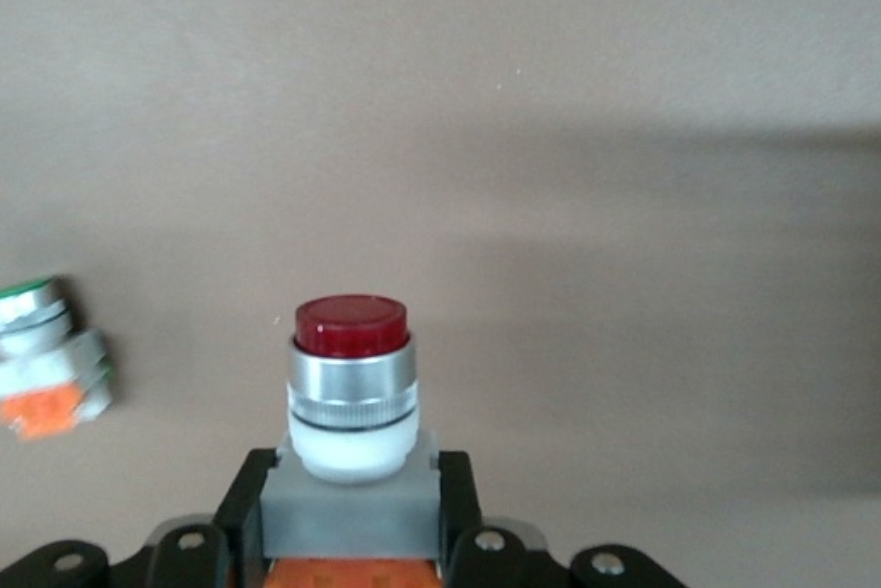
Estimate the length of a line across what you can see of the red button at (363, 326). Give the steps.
True size ~ 2.2 cm
Endpoints: (296, 326), (405, 326)
Size in pixels = 405 - 296 = 109 px
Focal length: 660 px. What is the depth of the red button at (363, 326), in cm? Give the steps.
Depth = focal length * true size / size in pixels = 660 * 2.2 / 109 = 13.3 cm
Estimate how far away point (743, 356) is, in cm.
29.4
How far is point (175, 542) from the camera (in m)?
0.115
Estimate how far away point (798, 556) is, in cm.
31.7
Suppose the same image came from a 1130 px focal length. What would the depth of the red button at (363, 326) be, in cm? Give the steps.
Depth = focal length * true size / size in pixels = 1130 * 2.2 / 109 = 22.8 cm
